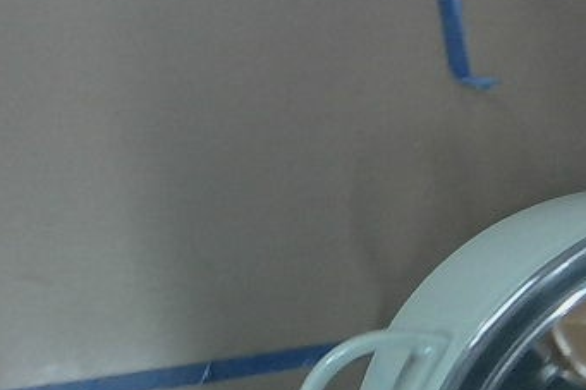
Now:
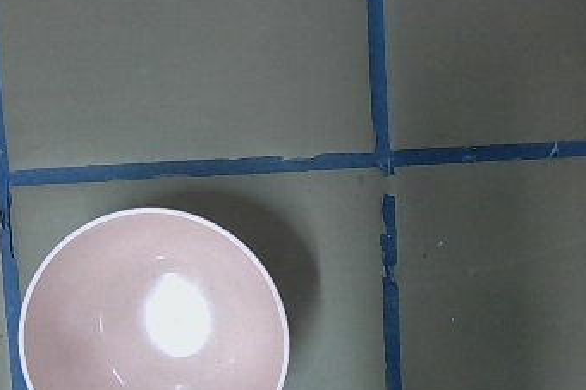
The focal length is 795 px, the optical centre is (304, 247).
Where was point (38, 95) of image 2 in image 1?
out of view
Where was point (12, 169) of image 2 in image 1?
out of view
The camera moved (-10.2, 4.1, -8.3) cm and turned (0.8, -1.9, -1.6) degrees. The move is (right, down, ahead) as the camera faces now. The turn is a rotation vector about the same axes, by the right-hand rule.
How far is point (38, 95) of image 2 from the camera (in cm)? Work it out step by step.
Match in image 1: out of view, so can't triangulate
Depth ≈ 49.2 cm
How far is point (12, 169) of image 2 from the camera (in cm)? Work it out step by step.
Match in image 1: out of view, so can't triangulate
Depth ≈ 49.8 cm
